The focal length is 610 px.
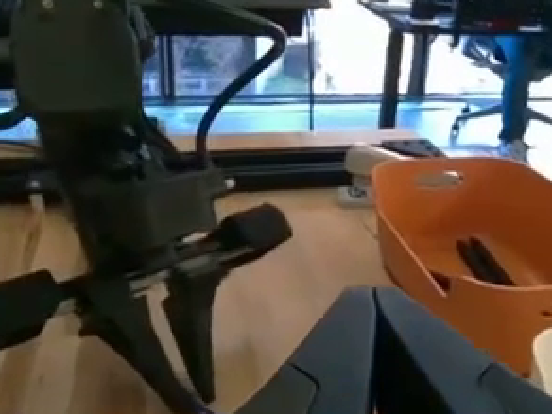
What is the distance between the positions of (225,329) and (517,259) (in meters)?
0.258

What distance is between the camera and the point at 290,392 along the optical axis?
67mm

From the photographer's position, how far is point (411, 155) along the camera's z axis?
0.684 m

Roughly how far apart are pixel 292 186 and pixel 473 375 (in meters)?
0.579

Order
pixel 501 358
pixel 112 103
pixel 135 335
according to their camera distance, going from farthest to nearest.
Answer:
pixel 501 358
pixel 135 335
pixel 112 103

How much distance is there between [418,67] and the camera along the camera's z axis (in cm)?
366.6

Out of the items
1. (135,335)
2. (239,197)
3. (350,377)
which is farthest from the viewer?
(239,197)

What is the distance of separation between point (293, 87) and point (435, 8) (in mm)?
1353

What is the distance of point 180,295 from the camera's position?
0.363 meters

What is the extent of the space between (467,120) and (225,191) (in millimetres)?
3401

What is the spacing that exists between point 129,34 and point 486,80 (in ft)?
12.289

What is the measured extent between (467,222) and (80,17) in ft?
1.218

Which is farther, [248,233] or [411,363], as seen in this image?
[248,233]

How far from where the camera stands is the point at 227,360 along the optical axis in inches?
15.80

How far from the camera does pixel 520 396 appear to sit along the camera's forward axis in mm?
65

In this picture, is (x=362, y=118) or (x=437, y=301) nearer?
(x=437, y=301)

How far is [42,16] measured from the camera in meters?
0.307

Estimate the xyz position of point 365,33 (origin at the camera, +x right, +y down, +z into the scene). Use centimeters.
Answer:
(52.1, -100.1, 349.5)

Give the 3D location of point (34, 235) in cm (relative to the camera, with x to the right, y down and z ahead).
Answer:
(-20.7, 2.4, 54.5)

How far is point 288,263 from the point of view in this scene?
20.21 inches

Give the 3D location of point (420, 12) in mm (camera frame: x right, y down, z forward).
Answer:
(564, -757, 2341)

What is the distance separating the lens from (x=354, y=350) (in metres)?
0.078

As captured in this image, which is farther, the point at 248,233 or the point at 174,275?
the point at 248,233
